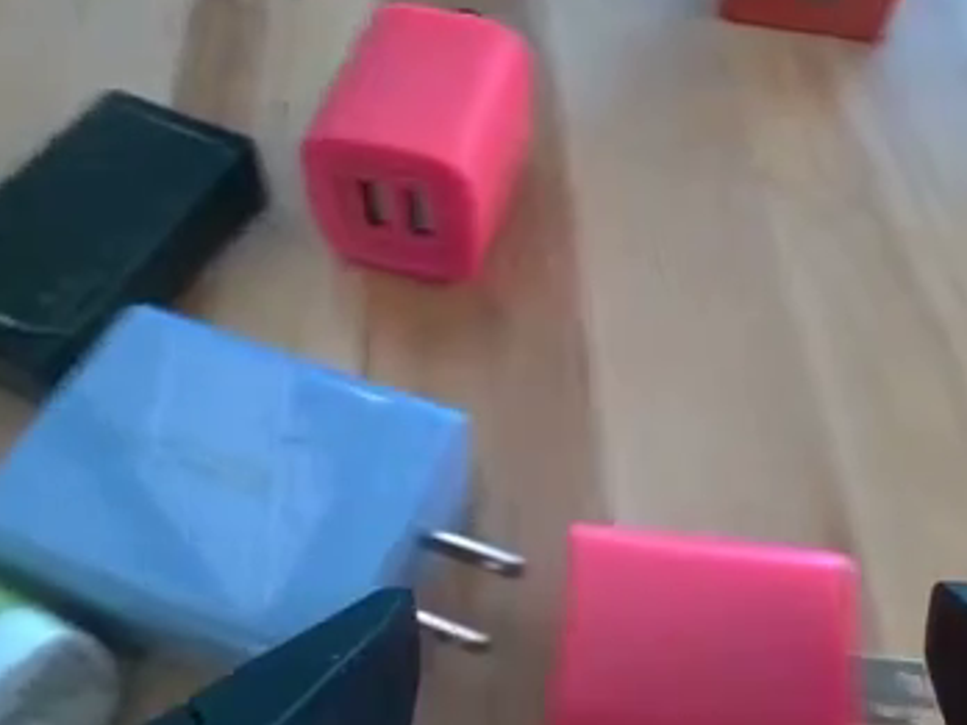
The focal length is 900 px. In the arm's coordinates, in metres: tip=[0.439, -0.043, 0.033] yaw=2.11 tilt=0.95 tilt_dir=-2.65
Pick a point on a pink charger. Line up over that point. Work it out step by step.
Pink charger: at (704, 662)
Going straight down, the gripper lands at: (679, 652)
Error right in the picture: about 0.003 m
Error up in the picture: about -0.001 m
Picture right, in the arm's axes = (cos(yaw), sin(yaw)) = (cos(2.11), sin(2.11)) = (-0.513, 0.858)
Picture up, in the arm's axes = (-sin(yaw), cos(yaw)) = (-0.858, -0.513)
Move = error right * picture right + error up * picture up = 0.003 * (-0.513, 0.858) + (-0.001) * (-0.858, -0.513) = (-0.001, 0.003) m
New position = tip + move = (0.439, -0.043) + (-0.001, 0.003) = (0.438, -0.040) m
Length of the move = sqrt((-0.001)^2 + 0.003^2) = 0.003 m
Lined up before the move (within 0.02 m)? 0.003 < 0.02, so yes
